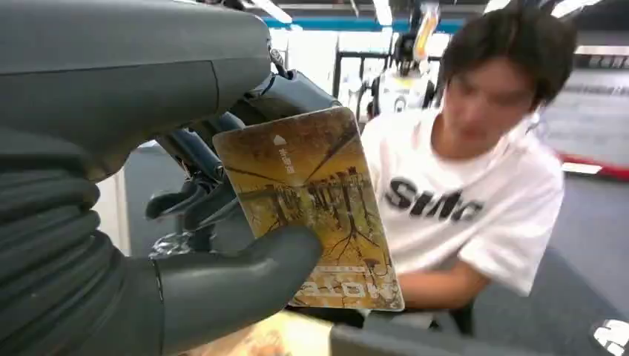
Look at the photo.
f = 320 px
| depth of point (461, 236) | 689 millimeters |
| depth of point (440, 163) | 676 millimeters |
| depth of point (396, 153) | 712 millimeters |
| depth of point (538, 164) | 613 millimeters |
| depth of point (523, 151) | 626 millimeters |
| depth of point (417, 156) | 695 millimeters |
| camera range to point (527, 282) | 622 millimeters |
